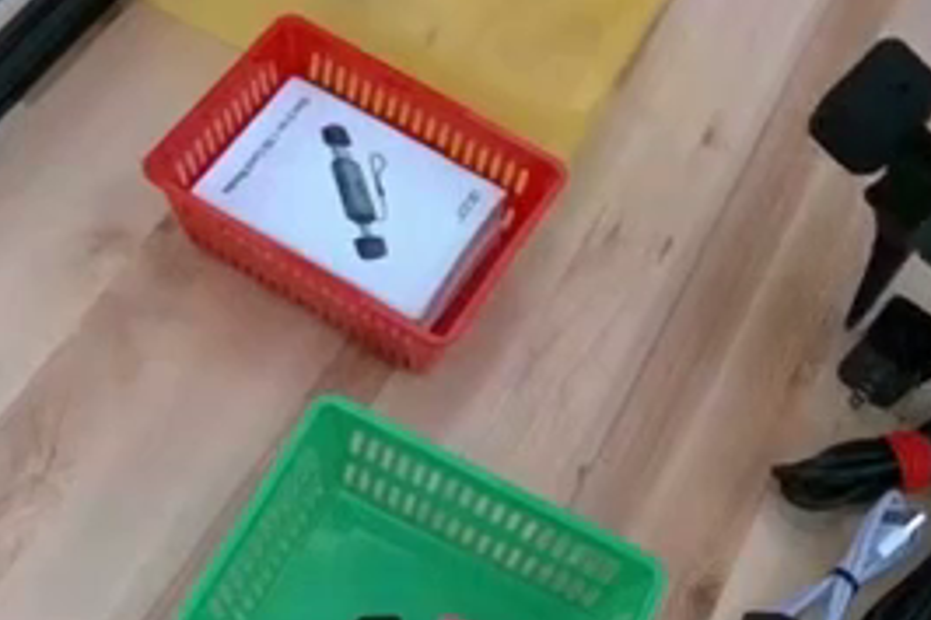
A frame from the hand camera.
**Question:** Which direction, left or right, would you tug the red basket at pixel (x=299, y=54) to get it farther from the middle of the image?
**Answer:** left

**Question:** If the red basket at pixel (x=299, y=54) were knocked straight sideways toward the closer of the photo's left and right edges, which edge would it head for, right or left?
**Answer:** left

